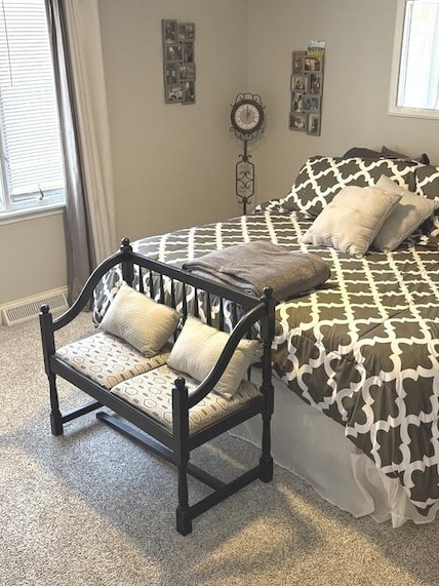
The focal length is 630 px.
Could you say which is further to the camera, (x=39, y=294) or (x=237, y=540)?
(x=39, y=294)

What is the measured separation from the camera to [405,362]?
242cm

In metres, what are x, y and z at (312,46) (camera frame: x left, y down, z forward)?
(-0.69, -1.84, 4.74)

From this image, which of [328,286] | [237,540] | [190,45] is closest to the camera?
[237,540]

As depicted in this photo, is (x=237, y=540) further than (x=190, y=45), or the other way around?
(x=190, y=45)

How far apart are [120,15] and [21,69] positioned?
840mm

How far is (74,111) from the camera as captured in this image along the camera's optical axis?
164 inches

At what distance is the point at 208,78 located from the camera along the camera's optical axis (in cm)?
503

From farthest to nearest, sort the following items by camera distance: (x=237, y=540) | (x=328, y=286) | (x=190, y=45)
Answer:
(x=190, y=45)
(x=328, y=286)
(x=237, y=540)

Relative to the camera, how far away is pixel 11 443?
3.08 metres

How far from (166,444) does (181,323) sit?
71cm

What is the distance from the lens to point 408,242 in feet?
11.7

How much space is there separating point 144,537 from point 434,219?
2318mm

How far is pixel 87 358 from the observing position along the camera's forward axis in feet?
9.58

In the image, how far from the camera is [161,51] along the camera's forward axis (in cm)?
467

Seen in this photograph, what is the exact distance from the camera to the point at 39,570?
236 centimetres

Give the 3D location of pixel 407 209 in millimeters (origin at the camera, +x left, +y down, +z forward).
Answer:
(-1040, -461, 3545)

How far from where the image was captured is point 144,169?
483 cm

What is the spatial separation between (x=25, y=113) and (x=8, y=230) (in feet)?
2.59

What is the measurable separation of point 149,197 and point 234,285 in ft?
7.43

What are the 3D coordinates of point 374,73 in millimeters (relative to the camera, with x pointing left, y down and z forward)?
(-1074, -1520, 4403)

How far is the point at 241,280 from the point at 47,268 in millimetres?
2138
